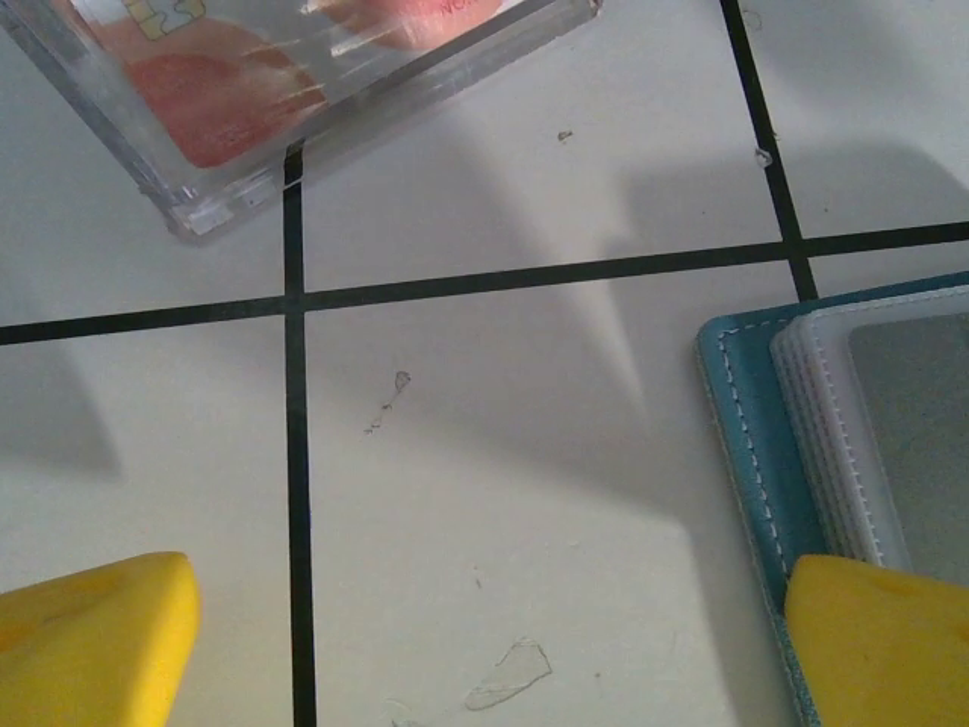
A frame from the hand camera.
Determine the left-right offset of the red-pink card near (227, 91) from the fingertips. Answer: 4.8 cm left to line up with the red-pink card near (227, 91).
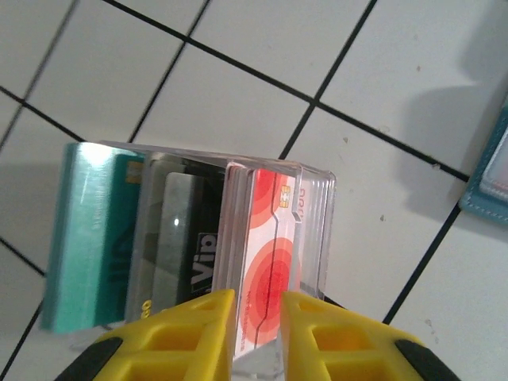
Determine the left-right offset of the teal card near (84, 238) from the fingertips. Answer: 7.7 cm left to line up with the teal card near (84, 238).
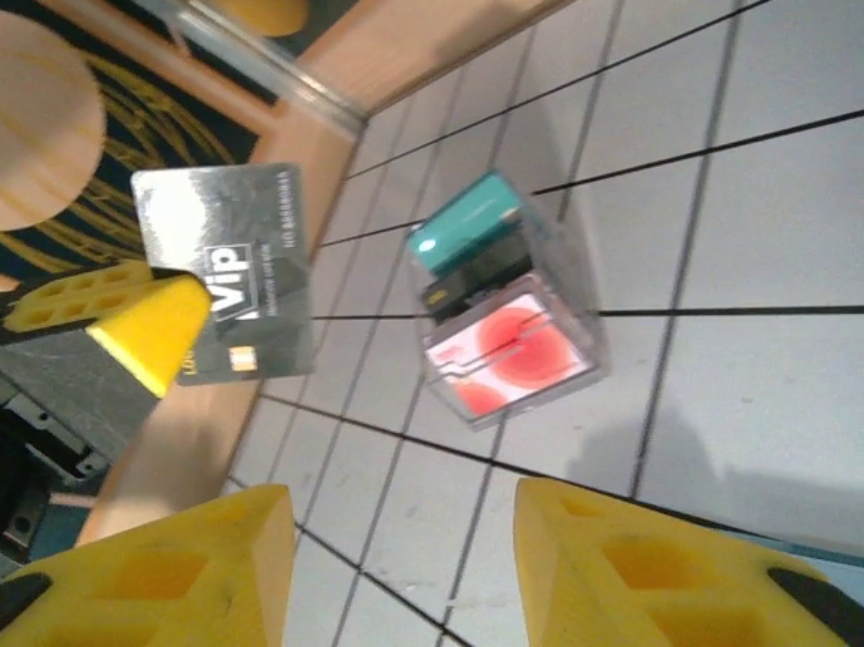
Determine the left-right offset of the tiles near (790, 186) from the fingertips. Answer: 19.4 cm right to line up with the tiles near (790, 186).
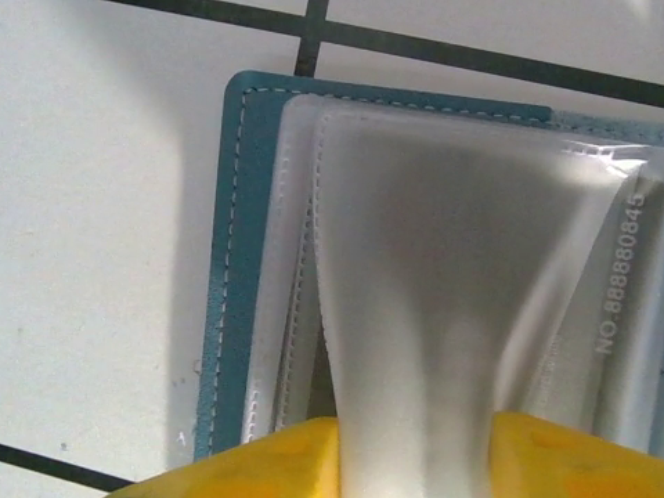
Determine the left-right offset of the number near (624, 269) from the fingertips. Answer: 3.5 cm right to line up with the number near (624, 269).
